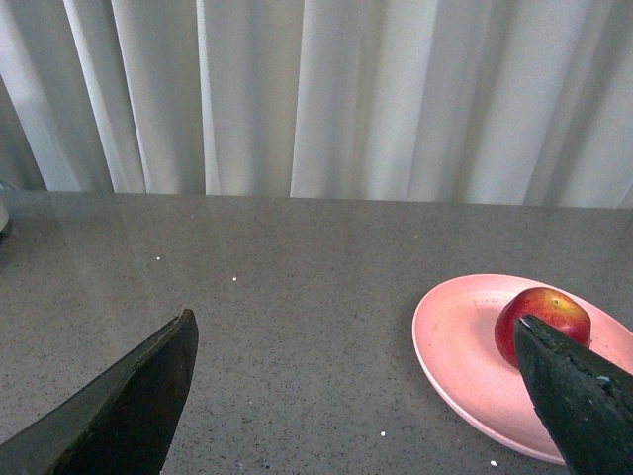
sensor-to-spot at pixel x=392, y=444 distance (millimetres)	323
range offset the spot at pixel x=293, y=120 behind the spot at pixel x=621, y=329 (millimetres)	253
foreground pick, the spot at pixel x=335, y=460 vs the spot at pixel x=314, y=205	spot at pixel x=335, y=460
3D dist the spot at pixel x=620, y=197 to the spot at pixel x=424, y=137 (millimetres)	378
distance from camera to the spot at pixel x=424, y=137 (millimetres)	649
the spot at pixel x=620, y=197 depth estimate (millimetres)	696
